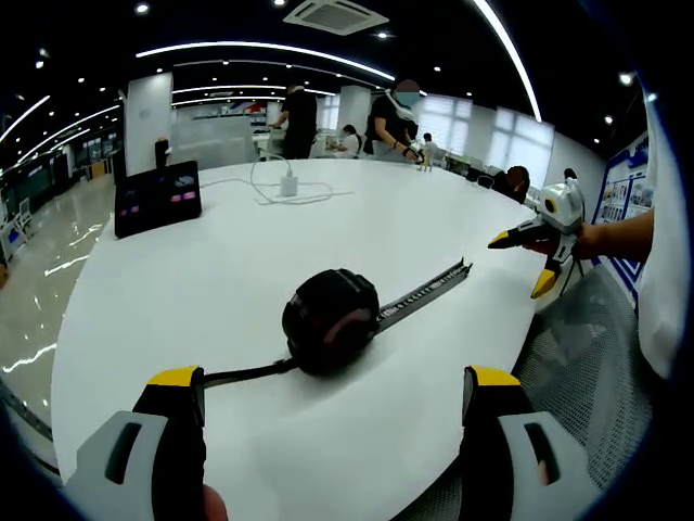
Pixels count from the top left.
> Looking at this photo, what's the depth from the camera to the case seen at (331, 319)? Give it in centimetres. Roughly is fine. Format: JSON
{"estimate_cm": 16}
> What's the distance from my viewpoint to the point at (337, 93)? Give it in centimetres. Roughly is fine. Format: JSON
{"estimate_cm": 531}
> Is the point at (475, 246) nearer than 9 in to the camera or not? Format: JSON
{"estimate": false}
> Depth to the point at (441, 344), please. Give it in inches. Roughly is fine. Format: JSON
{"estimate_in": 9}
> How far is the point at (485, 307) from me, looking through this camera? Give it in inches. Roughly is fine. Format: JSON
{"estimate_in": 12}
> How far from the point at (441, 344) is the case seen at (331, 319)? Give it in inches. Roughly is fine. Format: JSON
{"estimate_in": 6}
